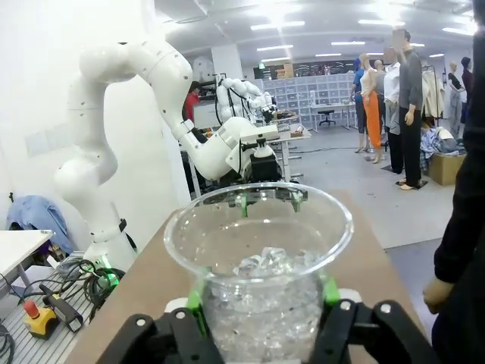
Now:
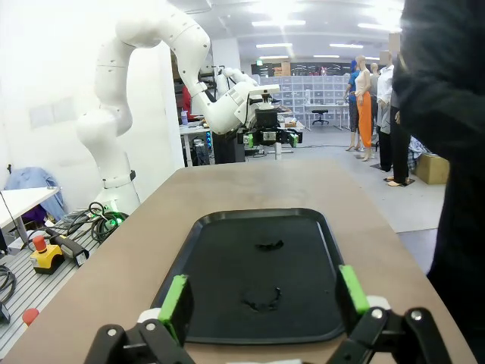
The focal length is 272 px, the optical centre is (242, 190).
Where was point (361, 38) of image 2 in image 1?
[362, 34]
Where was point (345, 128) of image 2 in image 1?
[352, 127]
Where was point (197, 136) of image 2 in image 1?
hidden
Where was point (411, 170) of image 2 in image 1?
[424, 171]
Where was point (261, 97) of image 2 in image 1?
[255, 142]
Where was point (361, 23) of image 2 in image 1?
[361, 20]
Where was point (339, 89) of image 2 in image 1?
[344, 88]
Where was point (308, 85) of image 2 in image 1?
[312, 85]
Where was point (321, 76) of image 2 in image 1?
[325, 75]
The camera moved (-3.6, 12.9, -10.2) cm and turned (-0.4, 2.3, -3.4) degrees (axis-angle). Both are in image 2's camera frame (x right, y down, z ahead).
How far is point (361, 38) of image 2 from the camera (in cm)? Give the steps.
In image 1: (362, 34)
Lens distortion: too large to triangulate
Depth ~ 469.5 cm
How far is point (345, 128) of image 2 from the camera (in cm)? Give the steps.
In image 1: (352, 127)
Lens distortion: too large to triangulate
Depth ~ 556.0 cm
